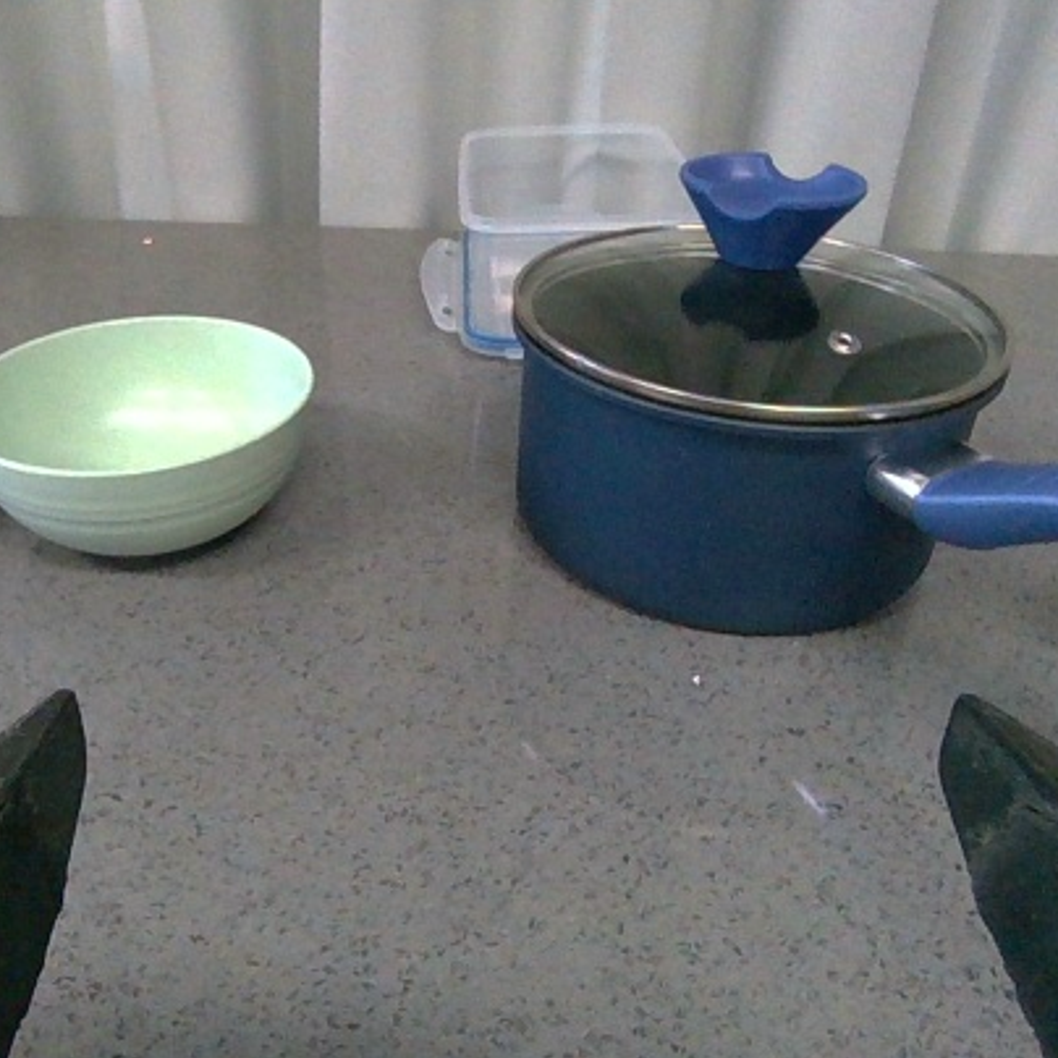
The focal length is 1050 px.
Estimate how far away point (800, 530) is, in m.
0.323
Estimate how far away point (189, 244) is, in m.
0.715
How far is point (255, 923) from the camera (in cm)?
25.6
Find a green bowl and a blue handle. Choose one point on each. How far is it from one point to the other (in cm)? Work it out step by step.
Green bowl: at (134, 436), depth ≈ 44.1 cm
Blue handle: at (763, 218), depth ≈ 33.6 cm
Offset across the image ≈ 23.9 cm
Depth offset = 44.1 - 33.6 = 10.5 cm
Straight-line distance = √(offset across the image² + depth offset²) = √(23.9² + 10.5²) = 26.1 cm
